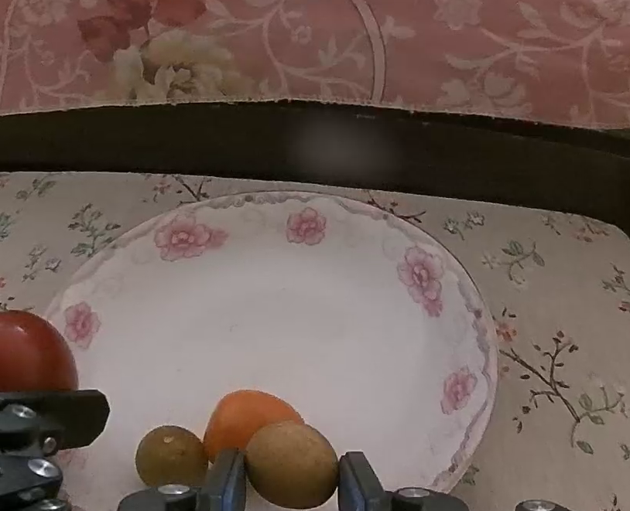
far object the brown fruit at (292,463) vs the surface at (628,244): the surface at (628,244)
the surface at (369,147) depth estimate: 31.4 centimeters
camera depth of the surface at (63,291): 23.5 centimeters
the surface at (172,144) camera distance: 34.1 centimeters
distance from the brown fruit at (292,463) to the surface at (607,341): 17.7 centimeters
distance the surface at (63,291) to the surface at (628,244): 29.1 centimeters
